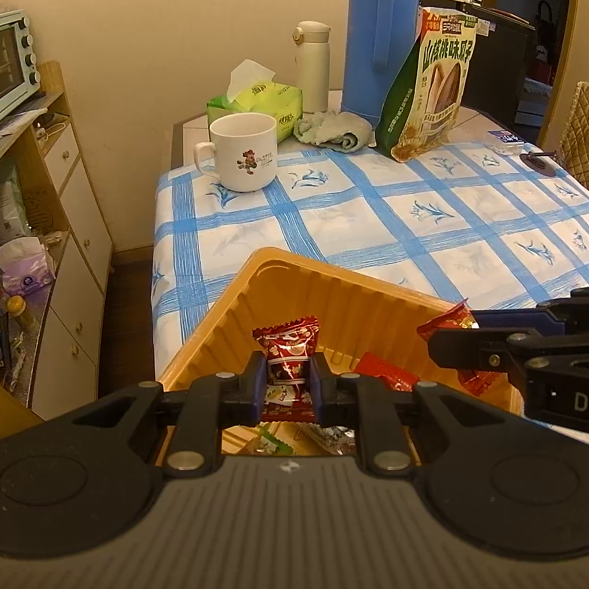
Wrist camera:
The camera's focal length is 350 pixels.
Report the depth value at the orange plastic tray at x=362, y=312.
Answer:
Looks like 25.6 centimeters.
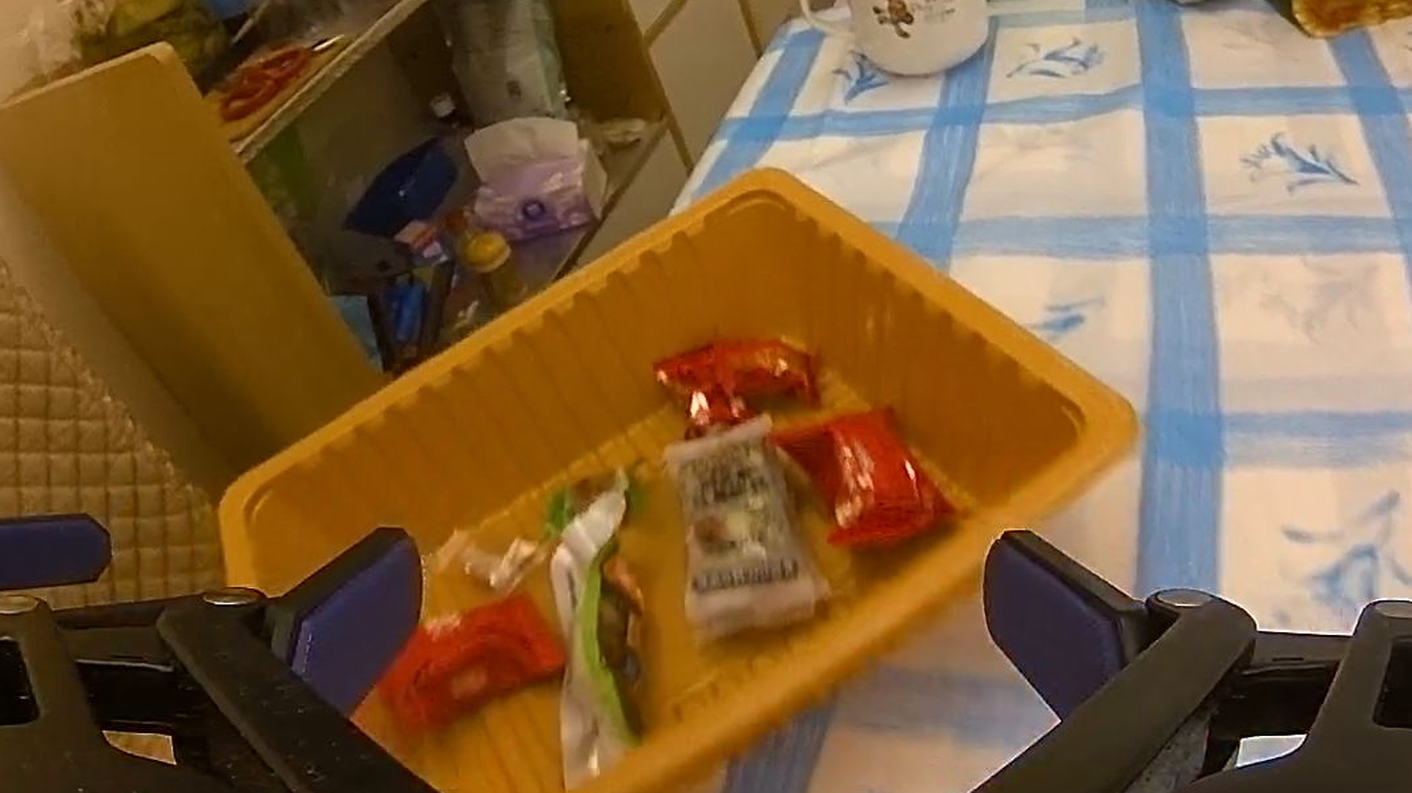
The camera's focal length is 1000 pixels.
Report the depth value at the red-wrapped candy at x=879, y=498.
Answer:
Looks like 31.9 centimeters.
